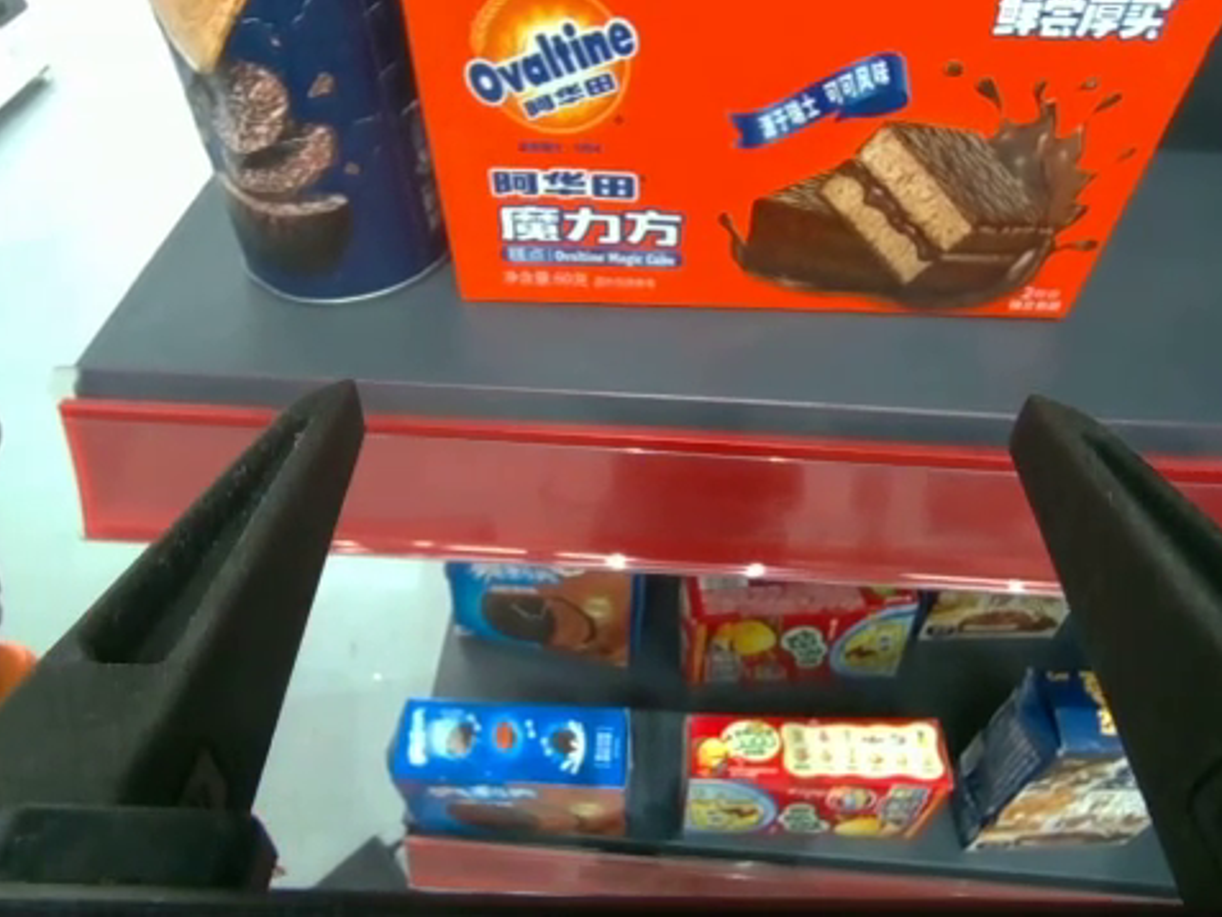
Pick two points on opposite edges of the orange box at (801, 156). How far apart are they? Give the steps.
Physical size ~ 17.7 cm
Edge pixels: (436, 156), (1151, 156)
Size in the image = 1151 - 436 = 715 px
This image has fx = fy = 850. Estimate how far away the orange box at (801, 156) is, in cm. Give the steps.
Depth = focal length * physical size / size in the image = 850 * 17.7 / 715 = 21.0 cm
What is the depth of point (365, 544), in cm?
24.3
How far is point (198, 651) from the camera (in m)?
0.08
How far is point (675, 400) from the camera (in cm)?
22.5
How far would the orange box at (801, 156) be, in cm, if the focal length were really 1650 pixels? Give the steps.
Depth = focal length * physical size / size in the image = 1650 * 17.7 / 715 = 40.8 cm
